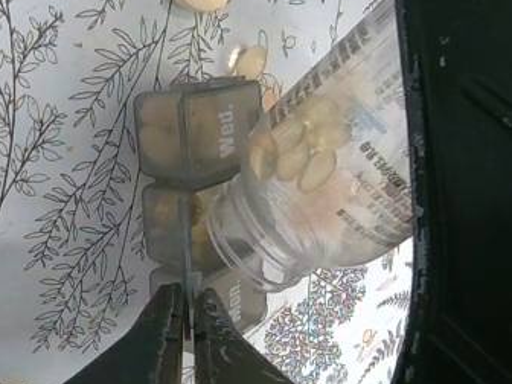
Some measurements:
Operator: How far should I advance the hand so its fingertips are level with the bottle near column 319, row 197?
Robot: Approximately 0.6 inches.
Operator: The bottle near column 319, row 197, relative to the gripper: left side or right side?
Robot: Should be right.
